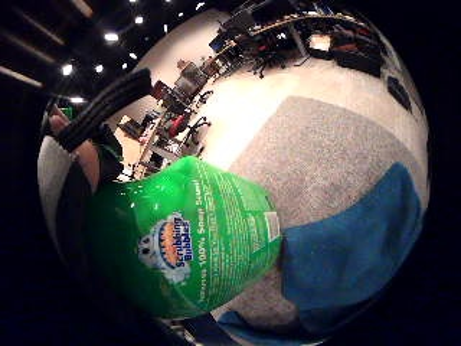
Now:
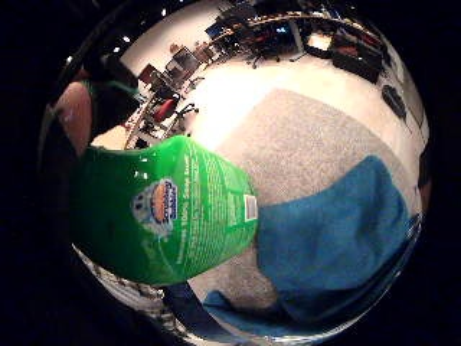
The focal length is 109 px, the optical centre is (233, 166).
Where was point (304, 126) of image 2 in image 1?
[325, 135]
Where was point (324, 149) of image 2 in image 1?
[350, 159]
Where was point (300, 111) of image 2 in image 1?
[318, 119]
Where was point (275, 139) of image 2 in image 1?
[296, 151]
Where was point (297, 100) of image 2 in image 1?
[312, 107]
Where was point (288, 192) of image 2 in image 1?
[314, 210]
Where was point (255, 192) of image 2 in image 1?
[278, 211]
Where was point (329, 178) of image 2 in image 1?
[356, 190]
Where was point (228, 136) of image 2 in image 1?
[244, 150]
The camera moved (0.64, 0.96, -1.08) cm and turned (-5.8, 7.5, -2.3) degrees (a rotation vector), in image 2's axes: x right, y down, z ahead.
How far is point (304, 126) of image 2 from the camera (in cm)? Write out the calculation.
Match in image 1: (325, 135)
Lens distortion: too large to triangulate
Estimated depth: about 14.3 cm
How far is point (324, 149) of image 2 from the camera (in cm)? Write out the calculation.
Match in image 1: (350, 159)
Lens distortion: too large to triangulate
Estimated depth: about 11.8 cm
